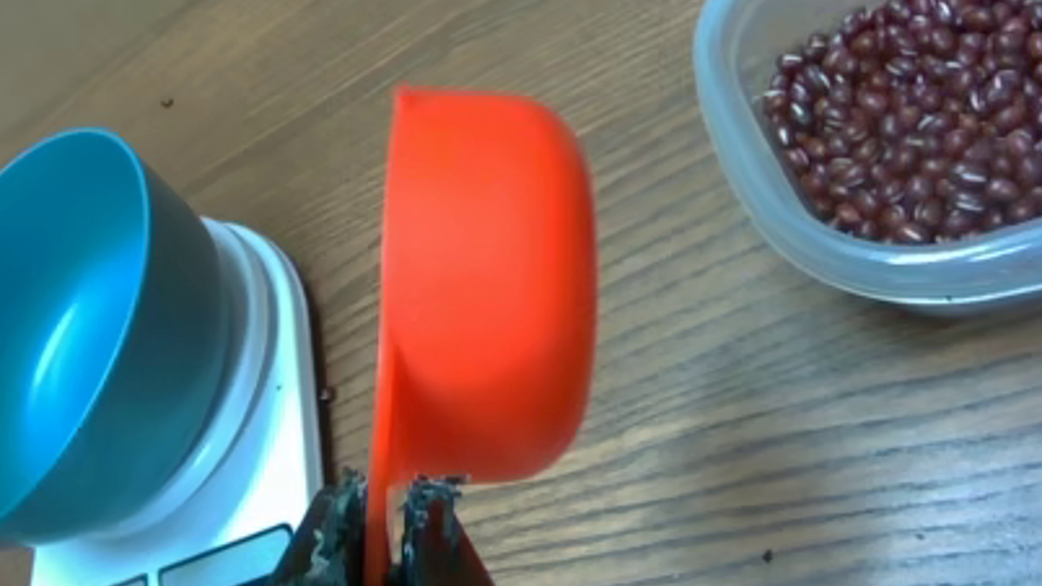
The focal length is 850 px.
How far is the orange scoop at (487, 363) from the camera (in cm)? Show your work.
True span ≈ 2.5 cm
Edges: (380, 357), (590, 369)
Span in the image = √((590 − 380)² + (369 − 357)²) = 210 px
Distance = focal length × true span / span in the image = 850 × 2.5 / 210 = 10.1 cm
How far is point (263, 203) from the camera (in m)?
0.43
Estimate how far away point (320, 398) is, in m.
0.35
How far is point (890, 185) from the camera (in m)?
0.21
